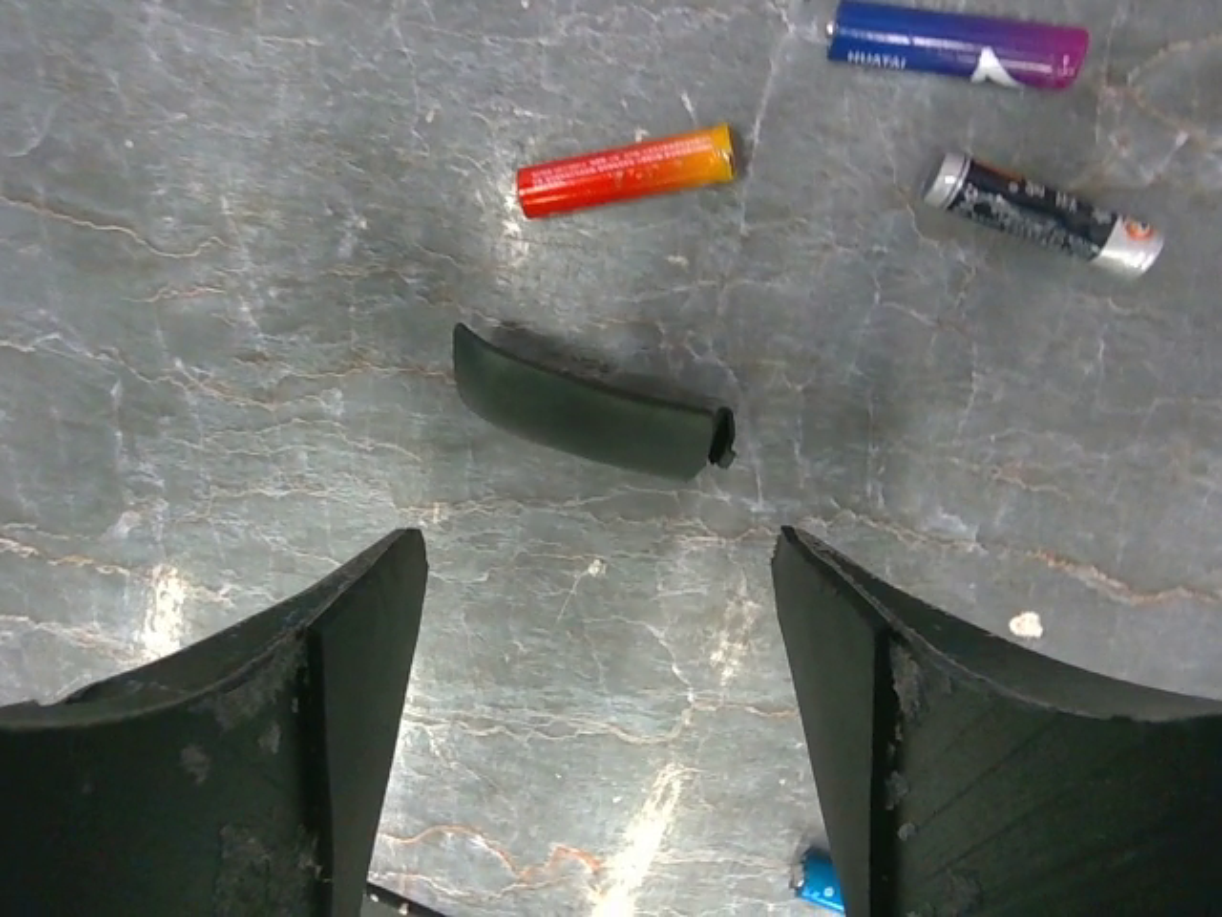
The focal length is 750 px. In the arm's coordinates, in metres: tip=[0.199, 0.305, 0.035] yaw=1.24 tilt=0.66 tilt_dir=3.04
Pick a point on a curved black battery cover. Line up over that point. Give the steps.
Curved black battery cover: at (587, 419)
Spot straight below the gripper: (615, 511)
Error right in the picture ≈ -0.005 m
Error up in the picture ≈ 0.024 m
Picture right, in the arm's axes = (cos(yaw), sin(yaw)) = (cos(1.24), sin(1.24)) = (0.325, 0.946)
Picture up, in the arm's axes = (-sin(yaw), cos(yaw)) = (-0.946, 0.325)
Move = error right × picture right + error up × picture up = -0.005 × (0.325, 0.946) + 0.024 × (-0.946, 0.325) = (-0.024, 0.003) m
Target = tip + move = (0.199, 0.305) + (-0.024, 0.003) = (0.175, 0.308) m
Length of the move = √((-0.024)² + 0.003²) = 0.024 m
Lined up before the move (within 0.02 m)? 0.024 ≥ 0.02, so no
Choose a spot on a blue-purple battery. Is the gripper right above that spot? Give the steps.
Blue-purple battery: at (982, 48)
Spot straight below the gripper: (615, 511)
Error right in the picture ≈ 0.067 m
Error up in the picture ≈ 0.093 m
Picture right, in the arm's axes = (cos(yaw), sin(yaw)) = (cos(1.24), sin(1.24)) = (0.325, 0.946)
Picture up, in the arm's axes = (-sin(yaw), cos(yaw)) = (-0.946, 0.325)
Move = error right × picture right + error up × picture up = 0.067 × (0.325, 0.946) + 0.093 × (-0.946, 0.325) = (-0.066, 0.094) m
Target = tip + move = (0.199, 0.305) + (-0.066, 0.094) = (0.133, 0.399) m
Length of the move = √((-0.066)² + 0.094²) = 0.115 m
Lined up (within 0.02 m)? 0.115 ≥ 0.02, so no
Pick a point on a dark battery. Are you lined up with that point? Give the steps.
Dark battery: at (965, 186)
Spot straight below the gripper: (615, 511)
Error right in the picture ≈ 0.067 m
Error up in the picture ≈ 0.070 m
Picture right, in the arm's axes = (cos(yaw), sin(yaw)) = (cos(1.24), sin(1.24)) = (0.325, 0.946)
Picture up, in the arm's axes = (-sin(yaw), cos(yaw)) = (-0.946, 0.325)
Move = error right × picture right + error up × picture up = 0.067 × (0.325, 0.946) + 0.070 × (-0.946, 0.325) = (-0.044, 0.086) m
Target = tip + move = (0.199, 0.305) + (-0.044, 0.086) = (0.155, 0.391) m
Length of the move = √((-0.044)² + 0.086²) = 0.097 m
Lined up (within 0.02 m)? 0.097 ≥ 0.02, so no
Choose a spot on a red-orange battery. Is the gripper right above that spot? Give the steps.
Red-orange battery: at (690, 161)
Spot straight below the gripper: (615, 511)
Error right in the picture ≈ 0.017 m
Error up in the picture ≈ 0.074 m
Picture right, in the arm's axes = (cos(yaw), sin(yaw)) = (cos(1.24), sin(1.24)) = (0.325, 0.946)
Picture up, in the arm's axes = (-sin(yaw), cos(yaw)) = (-0.946, 0.325)
Move = error right × picture right + error up × picture up = 0.017 × (0.325, 0.946) + 0.074 × (-0.946, 0.325) = (-0.064, 0.040) m
Target = tip + move = (0.199, 0.305) + (-0.064, 0.040) = (0.135, 0.345) m
Length of the move = √((-0.064)² + 0.040²) = 0.075 m
Lined up (within 0.02 m)? 0.075 ≥ 0.02, so no
